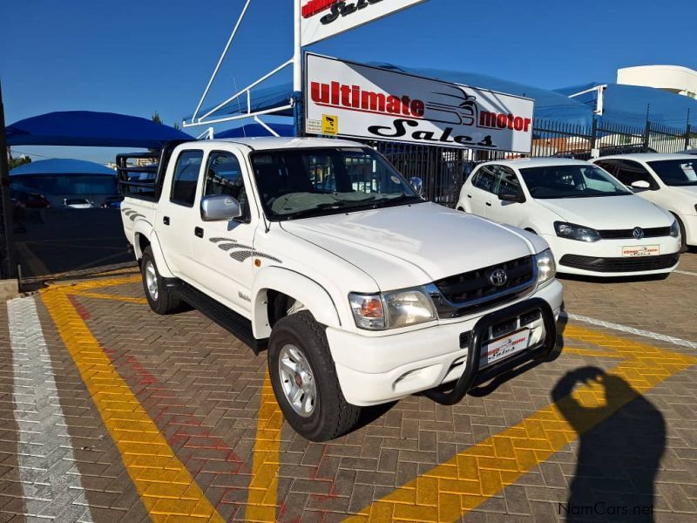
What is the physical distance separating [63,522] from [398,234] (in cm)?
243

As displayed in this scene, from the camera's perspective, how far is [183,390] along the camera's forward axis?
3.89 m

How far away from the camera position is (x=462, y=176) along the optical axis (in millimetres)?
12875

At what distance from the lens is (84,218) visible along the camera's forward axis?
1791 cm

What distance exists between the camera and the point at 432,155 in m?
11.8

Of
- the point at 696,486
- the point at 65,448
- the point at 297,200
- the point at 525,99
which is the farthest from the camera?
the point at 525,99

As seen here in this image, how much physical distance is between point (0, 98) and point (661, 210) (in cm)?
918

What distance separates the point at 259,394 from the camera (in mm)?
3797

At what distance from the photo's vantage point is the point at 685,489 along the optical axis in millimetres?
2572

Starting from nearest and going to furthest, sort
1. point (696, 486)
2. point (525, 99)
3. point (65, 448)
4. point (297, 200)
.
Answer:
point (696, 486), point (65, 448), point (297, 200), point (525, 99)

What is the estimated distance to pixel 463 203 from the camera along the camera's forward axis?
8.89 m

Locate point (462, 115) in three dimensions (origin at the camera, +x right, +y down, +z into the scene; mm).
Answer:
(2702, -3468, 11742)

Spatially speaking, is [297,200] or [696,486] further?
[297,200]

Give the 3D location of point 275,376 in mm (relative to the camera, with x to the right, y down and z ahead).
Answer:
(-481, 763, 3268)

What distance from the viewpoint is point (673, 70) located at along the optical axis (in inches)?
2516

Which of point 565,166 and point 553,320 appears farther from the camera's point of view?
point 565,166

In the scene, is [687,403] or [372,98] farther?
[372,98]

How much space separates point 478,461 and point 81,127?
1851 centimetres

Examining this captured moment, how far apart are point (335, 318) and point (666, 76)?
76983mm

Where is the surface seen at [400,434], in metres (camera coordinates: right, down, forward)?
(0.33, 1.11, 3.19)

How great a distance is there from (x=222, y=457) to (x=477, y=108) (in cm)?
1106

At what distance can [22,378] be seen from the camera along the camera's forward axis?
4199 mm

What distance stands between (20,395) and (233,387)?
1678 millimetres
